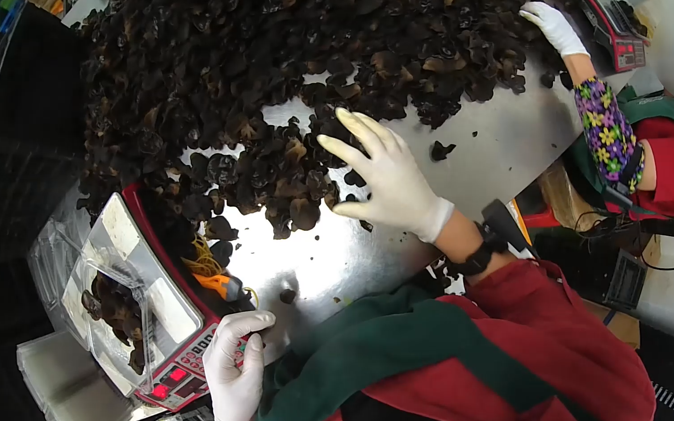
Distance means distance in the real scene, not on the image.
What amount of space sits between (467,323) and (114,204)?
442 mm

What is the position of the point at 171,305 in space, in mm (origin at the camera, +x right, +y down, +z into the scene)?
(-209, 117, 285)

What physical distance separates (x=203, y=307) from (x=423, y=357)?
0.267 m

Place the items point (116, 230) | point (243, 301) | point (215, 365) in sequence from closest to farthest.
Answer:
point (215, 365), point (116, 230), point (243, 301)

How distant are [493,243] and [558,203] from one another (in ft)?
2.162

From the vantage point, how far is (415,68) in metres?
0.346

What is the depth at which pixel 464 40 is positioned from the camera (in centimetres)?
30.5

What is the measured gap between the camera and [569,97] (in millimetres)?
383

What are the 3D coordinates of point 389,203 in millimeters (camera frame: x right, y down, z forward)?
(62, -8, 318)

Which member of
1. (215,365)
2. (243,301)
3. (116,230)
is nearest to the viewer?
(215,365)

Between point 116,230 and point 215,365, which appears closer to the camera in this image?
point 215,365

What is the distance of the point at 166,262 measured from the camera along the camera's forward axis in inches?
12.08

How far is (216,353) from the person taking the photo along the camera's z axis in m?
0.218

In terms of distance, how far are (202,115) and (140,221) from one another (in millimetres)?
171

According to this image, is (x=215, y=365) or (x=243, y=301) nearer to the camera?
(x=215, y=365)

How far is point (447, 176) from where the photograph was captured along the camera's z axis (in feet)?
1.273

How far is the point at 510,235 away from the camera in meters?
0.285

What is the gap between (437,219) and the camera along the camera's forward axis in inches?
12.27

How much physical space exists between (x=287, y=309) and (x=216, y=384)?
190 mm

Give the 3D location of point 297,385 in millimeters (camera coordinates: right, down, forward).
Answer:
(-40, 166, 221)

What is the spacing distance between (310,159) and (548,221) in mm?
956

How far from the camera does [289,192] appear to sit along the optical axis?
1.185 feet
